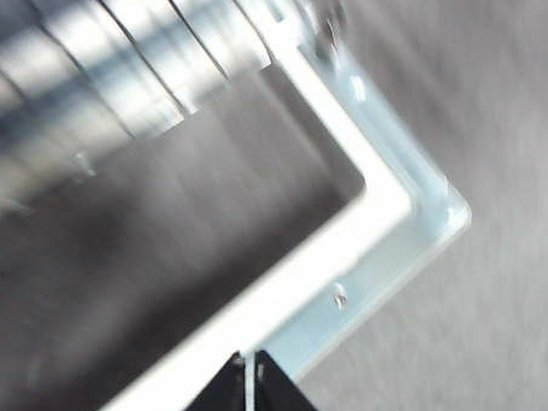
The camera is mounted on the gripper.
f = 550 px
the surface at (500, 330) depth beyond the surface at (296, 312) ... 8.0 centimetres.
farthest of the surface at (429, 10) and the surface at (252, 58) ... The surface at (429, 10).
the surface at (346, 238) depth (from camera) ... 26.2 centimetres.
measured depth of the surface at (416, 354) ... 30.3 centimetres.
